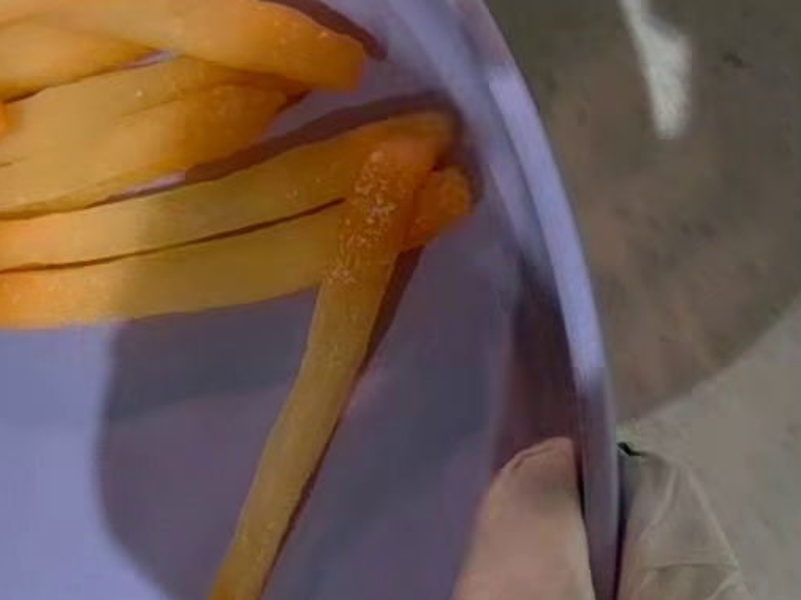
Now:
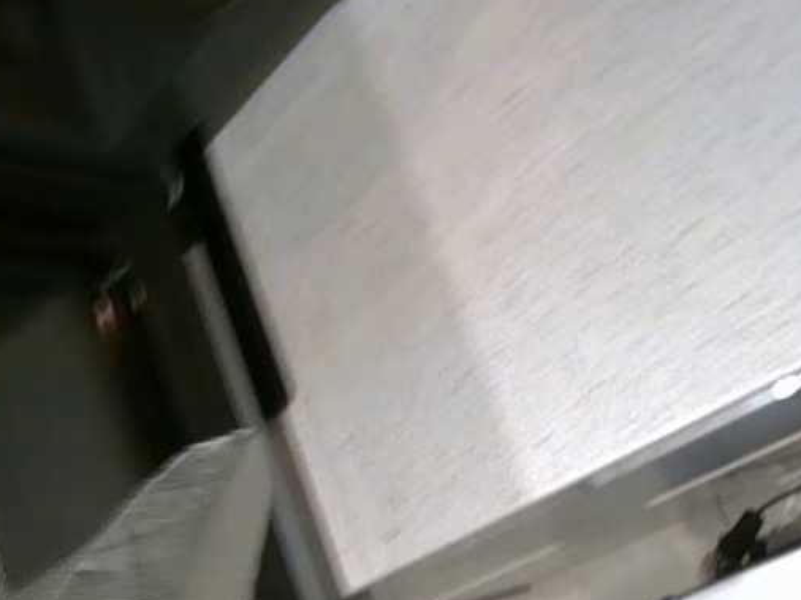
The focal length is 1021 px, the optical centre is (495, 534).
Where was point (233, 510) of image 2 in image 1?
moved
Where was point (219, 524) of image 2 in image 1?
moved
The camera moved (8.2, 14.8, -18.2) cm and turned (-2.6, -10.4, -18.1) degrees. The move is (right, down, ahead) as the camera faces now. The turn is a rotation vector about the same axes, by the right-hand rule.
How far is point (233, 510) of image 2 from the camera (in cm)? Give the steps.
Match in image 1: it moved, so can't triangulate
Estimated depth ≈ 11.4 cm
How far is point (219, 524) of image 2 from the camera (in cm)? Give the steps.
Match in image 1: it moved, so can't triangulate
Estimated depth ≈ 11.0 cm
